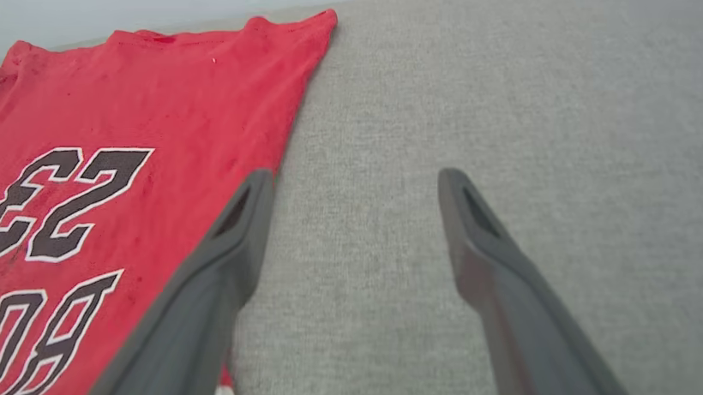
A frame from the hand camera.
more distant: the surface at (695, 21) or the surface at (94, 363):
the surface at (695, 21)
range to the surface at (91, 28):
58 cm
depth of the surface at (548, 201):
20 cm
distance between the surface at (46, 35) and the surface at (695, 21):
77 cm
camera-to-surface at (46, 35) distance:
59 cm
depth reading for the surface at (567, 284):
17 cm
